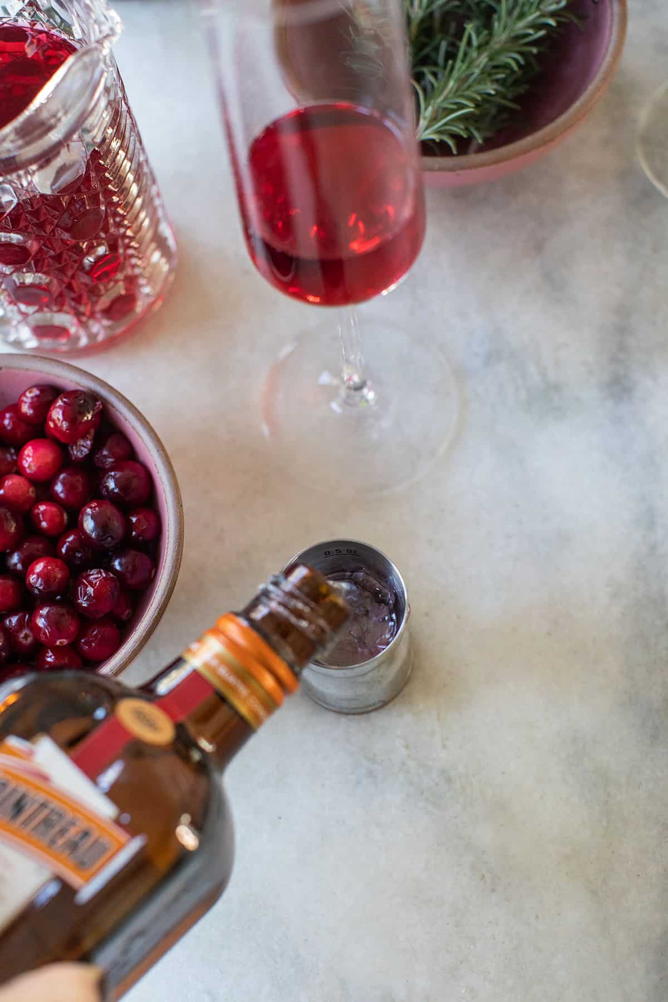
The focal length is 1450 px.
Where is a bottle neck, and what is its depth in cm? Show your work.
Location: (249, 661)
Endpoints: (183, 725), (328, 582)
Apparent span = √((328 - 183)² + (725 - 582)²) = 204 px
Actual span ≈ 5.7 cm
Depth = focal length · actual span / apparent span = 1450 · 5.7 / 204 = 40.5 cm
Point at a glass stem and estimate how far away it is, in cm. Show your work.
Location: (353, 364)
Endpoints: (347, 307), (358, 406)
Apparent span = √((358 - 347)² + (406 - 307)²) = 100 px
Actual span ≈ 3.9 cm
Depth = focal length · actual span / apparent span = 1450 · 3.9 / 100 = 56.5 cm
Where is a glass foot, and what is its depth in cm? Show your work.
Location: (363, 418)
Endpoints: (263, 418), (457, 404)
Apparent span = √((457 - 263)² + (418 - 404)²) = 195 px
Actual span ≈ 7.8 cm
Depth = focal length · actual span / apparent span = 1450 · 7.8 / 195 = 58.0 cm
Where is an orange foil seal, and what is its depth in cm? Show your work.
Location: (235, 676)
Endpoints: (195, 641), (273, 711)
Apparent span = √((273 - 195)² + (711 - 641)²) = 105 px
Actual span ≈ 2.9 cm
Depth = focal length · actual span / apparent span = 1450 · 2.9 / 105 = 40.0 cm
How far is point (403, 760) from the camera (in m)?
0.52
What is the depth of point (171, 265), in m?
0.59
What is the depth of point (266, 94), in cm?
46.1
